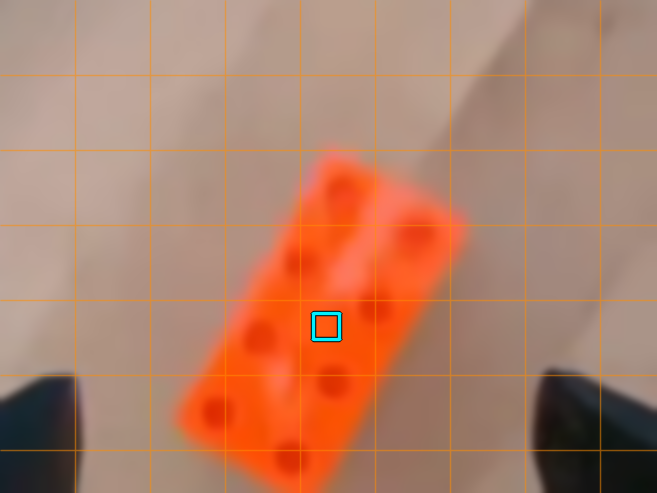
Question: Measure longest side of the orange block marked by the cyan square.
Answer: approximately 6.2 cm

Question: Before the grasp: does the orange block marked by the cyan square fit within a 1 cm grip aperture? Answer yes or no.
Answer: no

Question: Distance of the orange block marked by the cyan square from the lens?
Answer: approximately 16.7 cm

